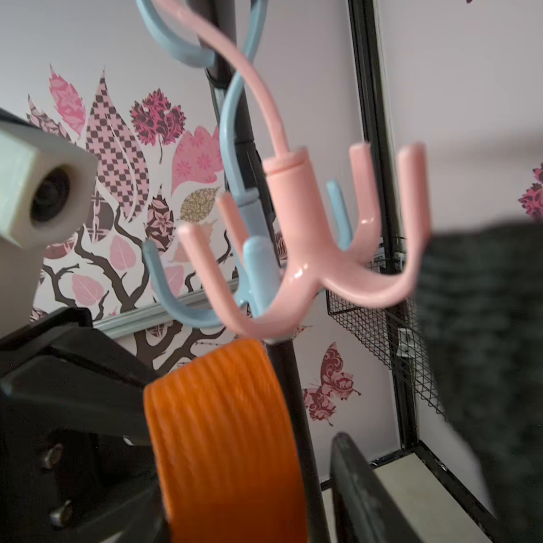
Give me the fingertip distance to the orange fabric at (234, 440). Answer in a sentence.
Measured at the fingertips, my distance to the orange fabric at (234, 440) is 23mm.

